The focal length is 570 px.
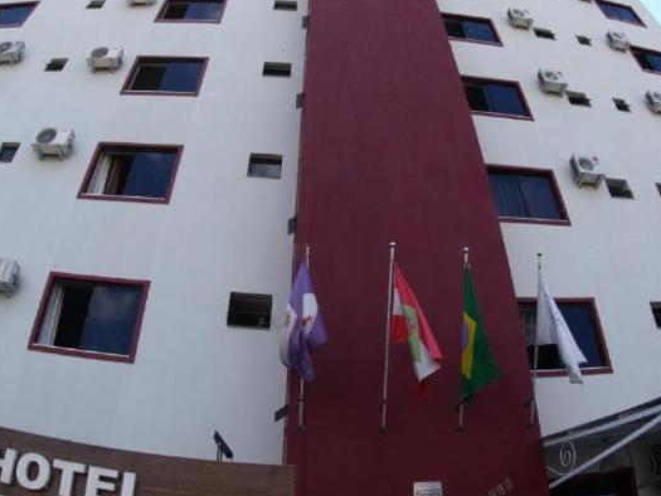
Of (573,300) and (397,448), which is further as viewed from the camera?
(573,300)

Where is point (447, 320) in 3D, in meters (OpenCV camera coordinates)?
(2.00, 1.21, 9.97)

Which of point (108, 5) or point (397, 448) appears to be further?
point (108, 5)

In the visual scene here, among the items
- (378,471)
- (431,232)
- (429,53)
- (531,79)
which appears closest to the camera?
(378,471)

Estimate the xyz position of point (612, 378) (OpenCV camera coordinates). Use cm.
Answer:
(554, 252, 1159)

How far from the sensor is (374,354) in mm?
9402

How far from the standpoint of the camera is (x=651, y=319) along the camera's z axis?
12.5 meters

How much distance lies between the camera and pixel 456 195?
11069 millimetres

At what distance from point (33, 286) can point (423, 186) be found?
7.89 metres

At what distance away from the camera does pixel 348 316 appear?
9571 millimetres

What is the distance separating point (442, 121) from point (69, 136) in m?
8.27

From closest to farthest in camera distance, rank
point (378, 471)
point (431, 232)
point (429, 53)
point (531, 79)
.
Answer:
point (378, 471)
point (431, 232)
point (429, 53)
point (531, 79)

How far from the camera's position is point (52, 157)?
1279cm

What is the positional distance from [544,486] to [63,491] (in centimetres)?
702

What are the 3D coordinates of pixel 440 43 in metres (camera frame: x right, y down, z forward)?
(2.64, -4.96, 13.53)

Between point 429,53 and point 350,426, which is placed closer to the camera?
point 350,426

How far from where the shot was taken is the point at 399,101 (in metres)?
12.1

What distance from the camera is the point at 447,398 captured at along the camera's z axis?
9.41 m

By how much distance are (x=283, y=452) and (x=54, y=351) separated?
15.7 ft

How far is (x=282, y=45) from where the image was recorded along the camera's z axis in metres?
14.8

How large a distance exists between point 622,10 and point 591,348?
15.8m

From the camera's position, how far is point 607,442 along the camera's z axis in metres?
10.7

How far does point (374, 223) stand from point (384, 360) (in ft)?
8.13
